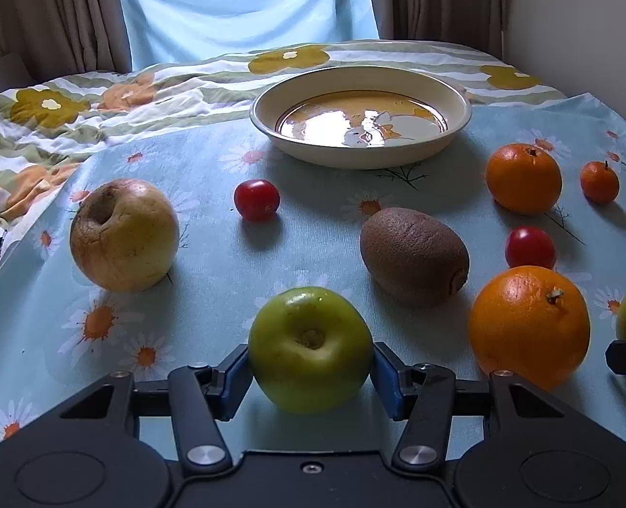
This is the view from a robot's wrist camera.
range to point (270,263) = 0.218 metres.
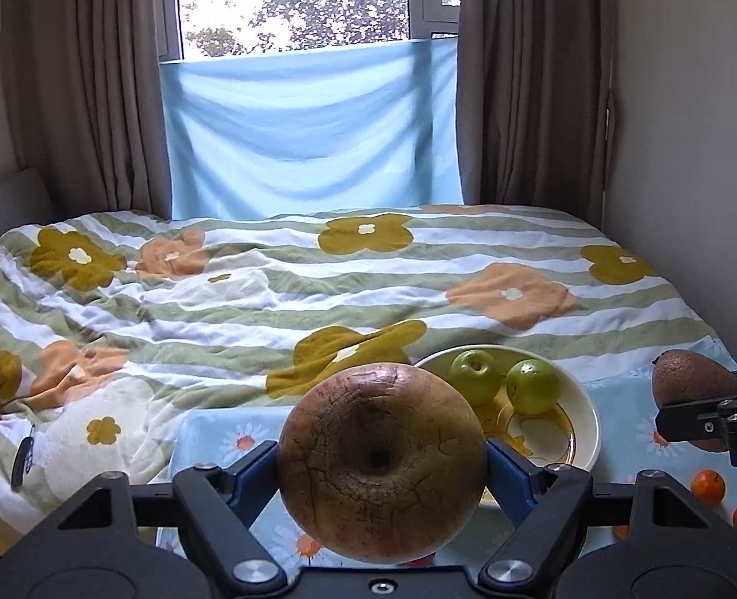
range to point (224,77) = 1.368 metres.
